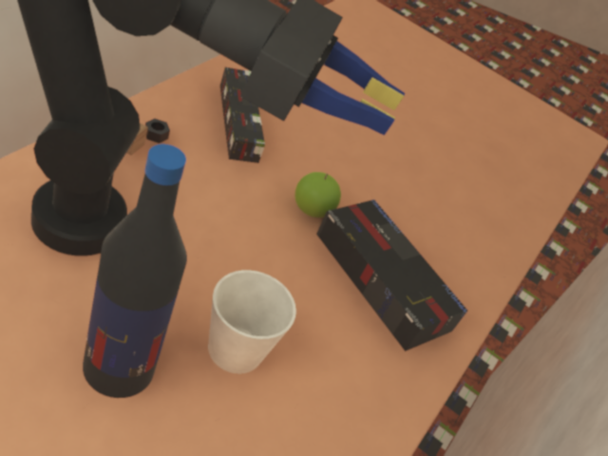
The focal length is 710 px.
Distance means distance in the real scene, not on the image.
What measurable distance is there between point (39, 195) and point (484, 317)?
1.979 feet

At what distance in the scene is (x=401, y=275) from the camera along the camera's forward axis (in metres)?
0.921

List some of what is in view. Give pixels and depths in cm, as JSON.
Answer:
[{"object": "nut", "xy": [157, 130], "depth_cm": 102.1}, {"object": "box", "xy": [240, 119], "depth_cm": 106.5}, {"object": "cup", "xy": [248, 313], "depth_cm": 82.6}, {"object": "bottle", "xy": [137, 283], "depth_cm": 60.6}]

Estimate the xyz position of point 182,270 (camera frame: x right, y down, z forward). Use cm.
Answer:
(-10.8, 3.8, 63.2)

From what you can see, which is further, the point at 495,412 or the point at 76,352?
the point at 495,412

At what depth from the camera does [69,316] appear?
0.782 m

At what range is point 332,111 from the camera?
669 mm

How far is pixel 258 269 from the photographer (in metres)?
0.918

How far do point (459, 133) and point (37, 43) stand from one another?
82.3cm

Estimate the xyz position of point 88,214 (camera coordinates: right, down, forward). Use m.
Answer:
(-0.251, -0.016, 0.825)

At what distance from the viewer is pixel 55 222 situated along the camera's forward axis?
32.36 inches

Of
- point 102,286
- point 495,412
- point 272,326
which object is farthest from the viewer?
point 495,412

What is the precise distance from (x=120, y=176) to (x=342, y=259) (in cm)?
32.1

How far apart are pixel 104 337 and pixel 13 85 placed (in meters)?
0.756

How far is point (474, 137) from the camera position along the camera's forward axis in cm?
130.8

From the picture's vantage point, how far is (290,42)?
649mm

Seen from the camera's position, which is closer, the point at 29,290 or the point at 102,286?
the point at 102,286

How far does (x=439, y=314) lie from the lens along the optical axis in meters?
0.893
